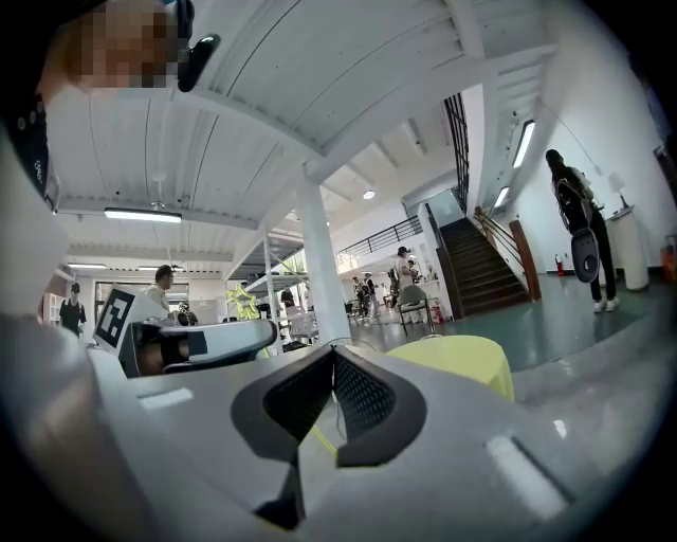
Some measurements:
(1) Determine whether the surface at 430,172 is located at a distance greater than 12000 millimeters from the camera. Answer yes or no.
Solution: No
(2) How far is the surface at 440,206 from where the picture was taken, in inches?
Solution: That's 245.9 inches.
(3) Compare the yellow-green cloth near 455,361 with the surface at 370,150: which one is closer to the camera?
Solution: It looks like the yellow-green cloth near 455,361 is nearer.
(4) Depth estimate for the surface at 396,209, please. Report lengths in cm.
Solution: 684.8 centimeters.
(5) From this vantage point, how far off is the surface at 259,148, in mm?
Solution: Roughly 1466 millimeters.
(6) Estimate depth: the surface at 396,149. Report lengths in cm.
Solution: I'd say 532.8 centimeters.
